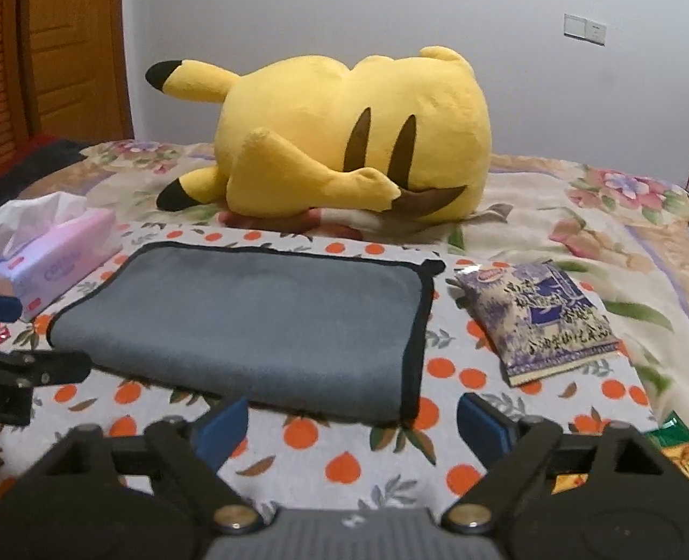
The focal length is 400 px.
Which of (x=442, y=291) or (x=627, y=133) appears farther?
(x=627, y=133)

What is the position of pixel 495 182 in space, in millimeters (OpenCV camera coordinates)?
(266, -175, 657)

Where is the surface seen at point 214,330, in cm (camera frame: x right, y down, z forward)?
(-9.6, 3.6, 28.3)

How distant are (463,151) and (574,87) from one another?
121.0cm

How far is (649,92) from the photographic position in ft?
3.602

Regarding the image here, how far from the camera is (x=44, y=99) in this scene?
1126mm

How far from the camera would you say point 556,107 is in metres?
1.275

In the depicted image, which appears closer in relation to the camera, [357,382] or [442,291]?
[357,382]

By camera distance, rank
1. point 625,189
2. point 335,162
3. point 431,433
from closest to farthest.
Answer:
point 431,433, point 335,162, point 625,189

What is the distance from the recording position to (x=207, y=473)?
6.7 centimetres

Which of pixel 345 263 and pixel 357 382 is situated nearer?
pixel 357 382

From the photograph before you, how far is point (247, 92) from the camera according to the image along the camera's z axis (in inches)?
19.34

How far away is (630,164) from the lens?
127.9 centimetres

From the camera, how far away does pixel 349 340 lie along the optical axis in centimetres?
27.6

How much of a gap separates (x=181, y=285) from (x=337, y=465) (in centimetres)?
22.1

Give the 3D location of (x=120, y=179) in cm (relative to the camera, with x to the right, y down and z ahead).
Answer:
(-45.5, -21.0, 70.2)

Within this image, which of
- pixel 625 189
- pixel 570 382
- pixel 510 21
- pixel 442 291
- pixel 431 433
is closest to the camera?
pixel 431 433

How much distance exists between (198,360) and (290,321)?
78 mm

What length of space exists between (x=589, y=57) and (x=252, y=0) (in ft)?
4.405

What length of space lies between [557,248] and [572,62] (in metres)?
1.195

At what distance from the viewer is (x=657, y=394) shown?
243 millimetres

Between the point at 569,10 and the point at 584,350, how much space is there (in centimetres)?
147.4

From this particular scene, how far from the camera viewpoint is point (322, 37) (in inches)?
53.44
